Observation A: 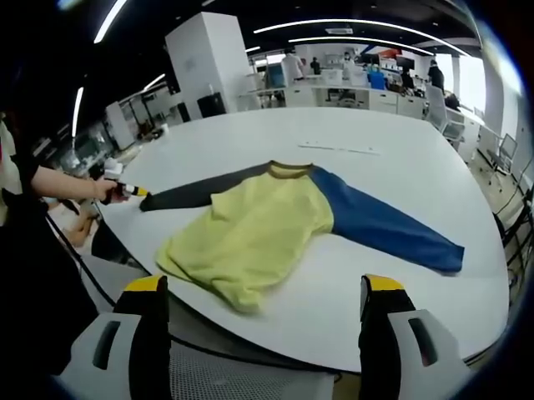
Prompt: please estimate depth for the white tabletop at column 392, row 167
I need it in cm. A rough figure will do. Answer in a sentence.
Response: Seen from the camera, the white tabletop at column 392, row 167 lies at a depth of 41 centimeters.

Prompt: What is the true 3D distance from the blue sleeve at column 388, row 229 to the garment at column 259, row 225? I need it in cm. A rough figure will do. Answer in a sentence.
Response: The actual distance between the blue sleeve at column 388, row 229 and the garment at column 259, row 225 is close to 26 centimeters.

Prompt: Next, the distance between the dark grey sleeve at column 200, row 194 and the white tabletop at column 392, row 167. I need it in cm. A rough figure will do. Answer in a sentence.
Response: From the dark grey sleeve at column 200, row 194 to the white tabletop at column 392, row 167 it is 57 centimeters.

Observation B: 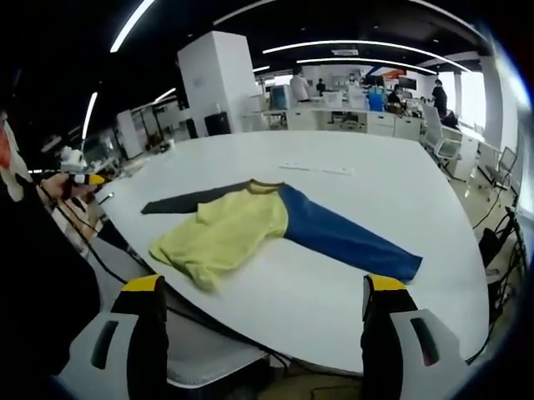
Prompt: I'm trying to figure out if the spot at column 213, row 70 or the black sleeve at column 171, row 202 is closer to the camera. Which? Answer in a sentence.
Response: Looking at the spot at column 213, row 70 and the black sleeve at column 171, row 202, what sits nearer the lens is the black sleeve at column 171, row 202.

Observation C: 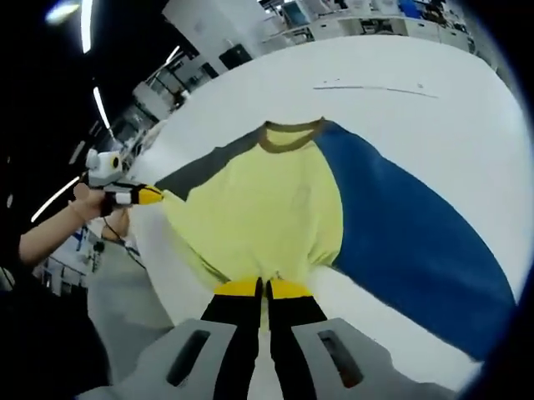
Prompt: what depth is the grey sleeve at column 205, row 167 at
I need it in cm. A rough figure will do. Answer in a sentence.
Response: The camera's distance to the grey sleeve at column 205, row 167 comes out to 39 centimeters.

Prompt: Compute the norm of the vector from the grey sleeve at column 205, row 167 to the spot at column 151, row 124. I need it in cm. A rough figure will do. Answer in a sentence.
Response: The Euclidean distance from the grey sleeve at column 205, row 167 to the spot at column 151, row 124 measures 602 centimeters.

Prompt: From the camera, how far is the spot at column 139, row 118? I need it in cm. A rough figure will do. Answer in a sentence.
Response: Seen from the camera, the spot at column 139, row 118 lies at a depth of 421 centimeters.

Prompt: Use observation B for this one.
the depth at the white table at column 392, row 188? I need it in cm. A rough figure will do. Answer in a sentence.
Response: The camera is separated from the white table at column 392, row 188 by 45 centimeters.

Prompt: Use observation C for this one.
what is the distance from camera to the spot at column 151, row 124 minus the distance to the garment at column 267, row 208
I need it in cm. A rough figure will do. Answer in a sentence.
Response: The additional distance from the camera to the spot at column 151, row 124, beyond the garment at column 267, row 208, is 436 centimeters.

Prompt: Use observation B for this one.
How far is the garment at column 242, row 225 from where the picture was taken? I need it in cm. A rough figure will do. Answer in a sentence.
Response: As far as I can tell, the garment at column 242, row 225 is 44 centimeters from the camera.

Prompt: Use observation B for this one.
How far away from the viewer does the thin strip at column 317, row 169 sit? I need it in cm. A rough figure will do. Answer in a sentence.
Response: Measured from the camera, the thin strip at column 317, row 169 is 63 centimeters away.

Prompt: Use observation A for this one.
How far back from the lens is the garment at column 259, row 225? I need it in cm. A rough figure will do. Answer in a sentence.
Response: The distance from the camera to the garment at column 259, row 225 is 34 centimeters.

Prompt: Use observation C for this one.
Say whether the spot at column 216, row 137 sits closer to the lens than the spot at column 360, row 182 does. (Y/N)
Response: N.

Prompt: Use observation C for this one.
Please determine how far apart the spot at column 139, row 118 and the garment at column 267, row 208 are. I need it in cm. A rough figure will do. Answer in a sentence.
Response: From the spot at column 139, row 118 to the garment at column 267, row 208 it is 625 centimeters.

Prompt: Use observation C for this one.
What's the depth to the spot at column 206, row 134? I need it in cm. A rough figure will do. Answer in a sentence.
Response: The spot at column 206, row 134 lies at roughly 51 centimeters from the camera.

